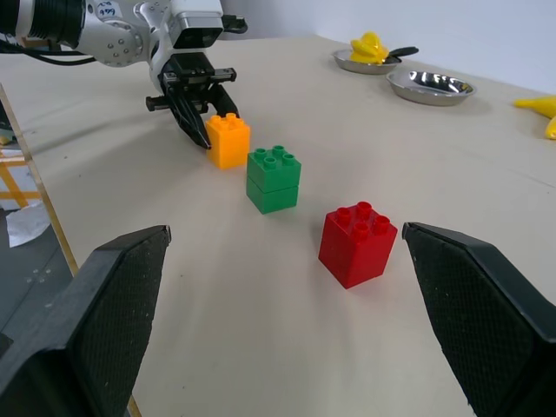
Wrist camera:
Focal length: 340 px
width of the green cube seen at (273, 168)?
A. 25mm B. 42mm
B
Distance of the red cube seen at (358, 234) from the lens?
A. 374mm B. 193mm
B
